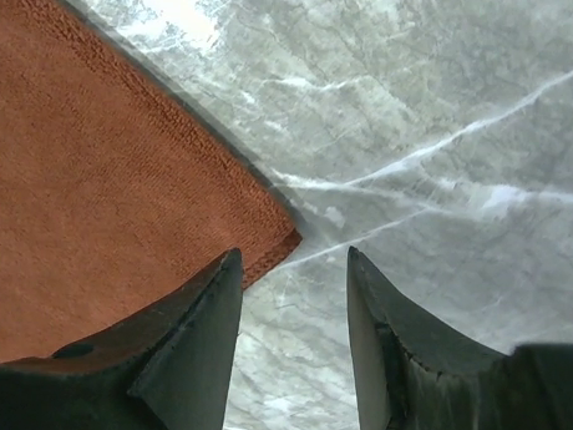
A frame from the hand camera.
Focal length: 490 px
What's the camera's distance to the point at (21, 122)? 17.9 cm, roughly.
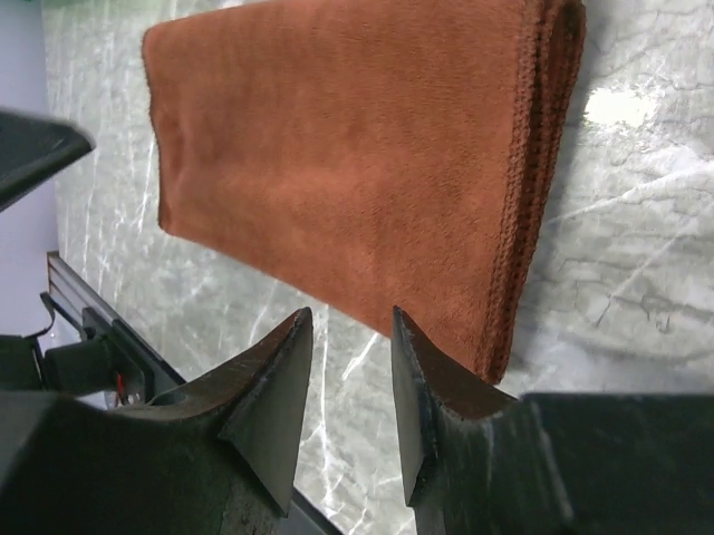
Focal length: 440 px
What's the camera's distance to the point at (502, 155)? 15.6 cm, roughly.
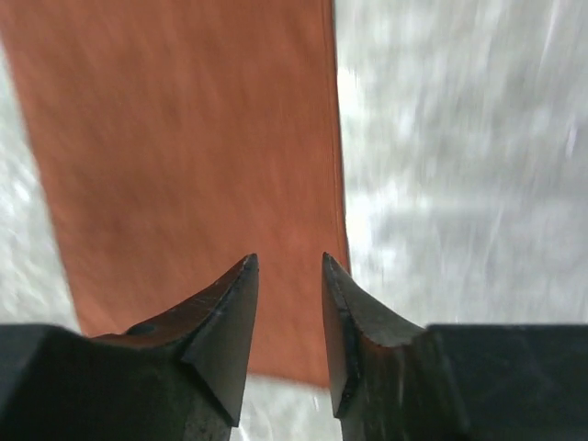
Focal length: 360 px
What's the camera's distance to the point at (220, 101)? 25.1 cm, roughly.
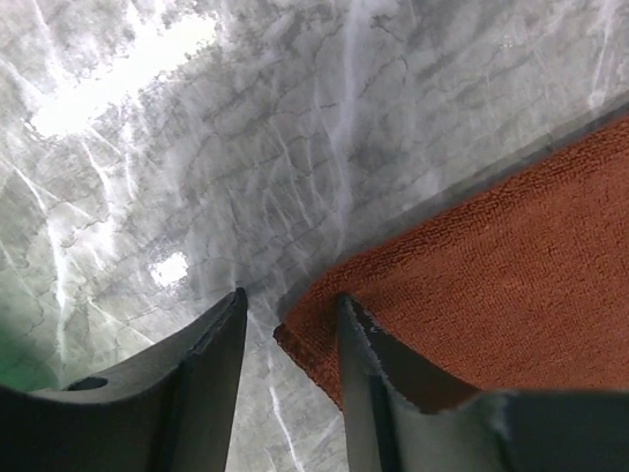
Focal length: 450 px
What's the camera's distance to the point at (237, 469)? 18.9 cm, roughly.
